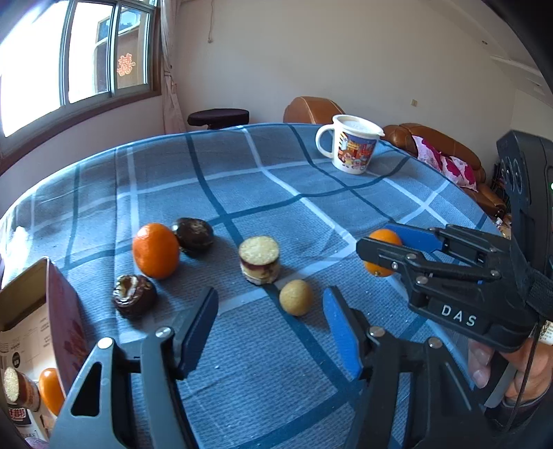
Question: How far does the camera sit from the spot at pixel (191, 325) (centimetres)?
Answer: 7.7 cm from the camera.

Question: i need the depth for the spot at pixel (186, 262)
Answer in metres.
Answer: Depth: 0.184 m.

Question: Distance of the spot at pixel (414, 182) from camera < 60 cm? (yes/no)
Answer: Yes

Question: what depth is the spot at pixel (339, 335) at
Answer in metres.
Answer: Looks like 0.086 m.

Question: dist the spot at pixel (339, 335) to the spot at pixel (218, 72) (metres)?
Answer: The distance is about 2.530 m.

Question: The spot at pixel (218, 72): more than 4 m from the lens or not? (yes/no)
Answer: No

